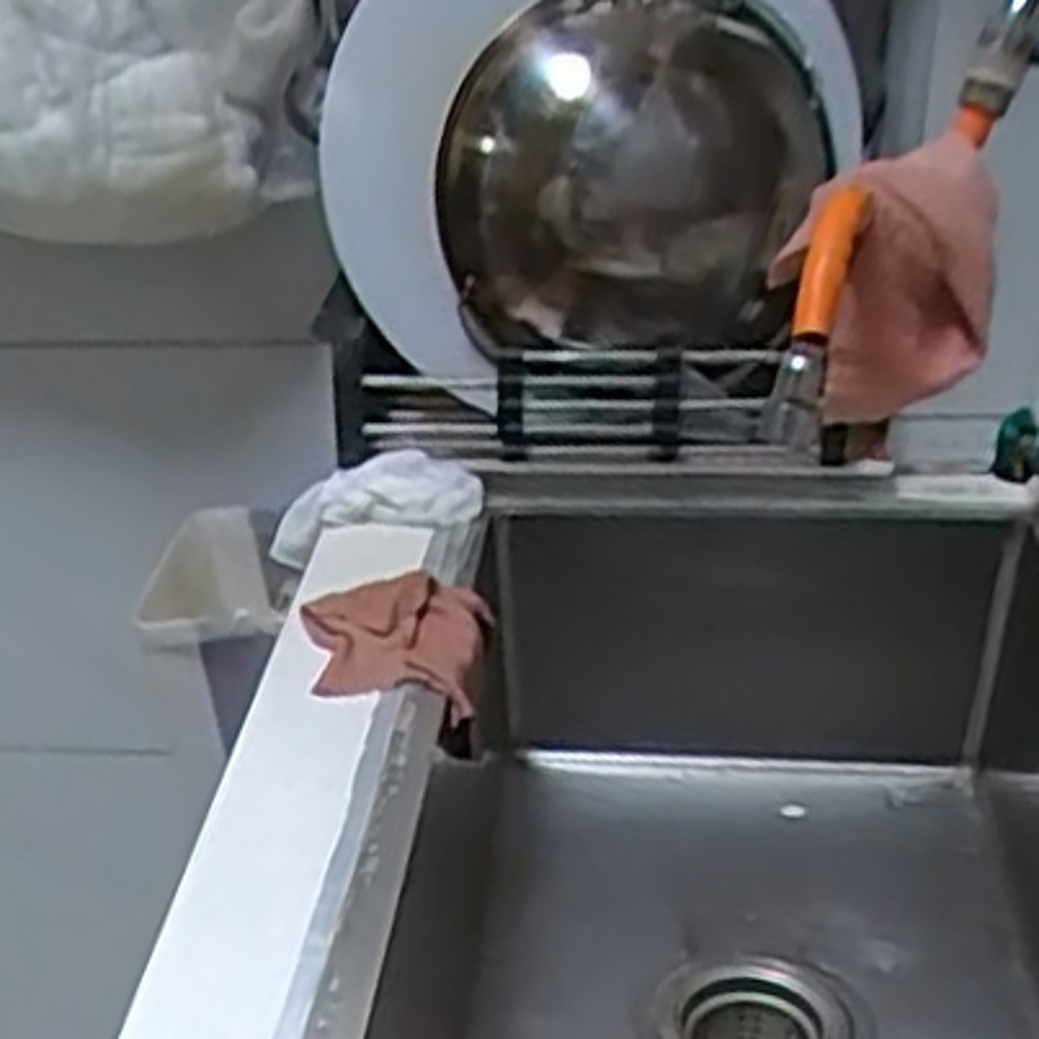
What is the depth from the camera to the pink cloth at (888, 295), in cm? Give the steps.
Edges: (881, 157), (879, 423)
Actual size parallel to the image plane ≈ 12.6 cm
Apparent size = √((881 - 879)² + (423 - 157)²) = 266 px
Focal length ≈ 1540 px
Distance from the camera = focal length · actual size / apparent size = 1540 · 12.6 / 266 = 72.9 cm
